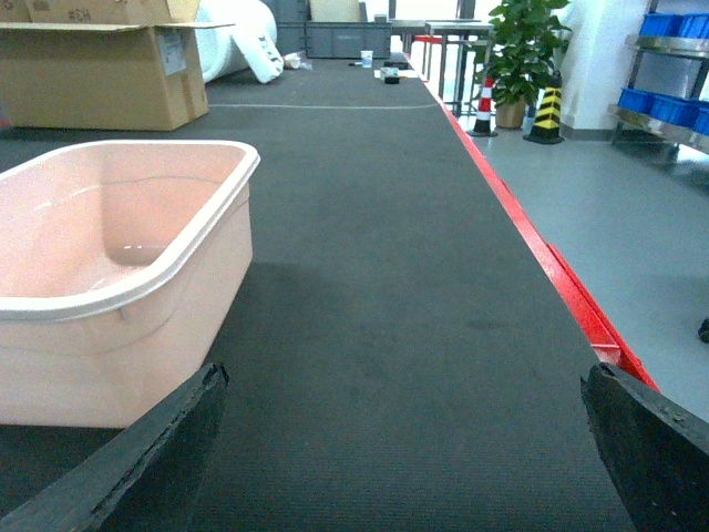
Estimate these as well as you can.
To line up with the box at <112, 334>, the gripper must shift left.
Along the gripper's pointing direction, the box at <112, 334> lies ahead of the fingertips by 137 millimeters.
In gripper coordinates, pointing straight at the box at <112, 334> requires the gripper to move down.
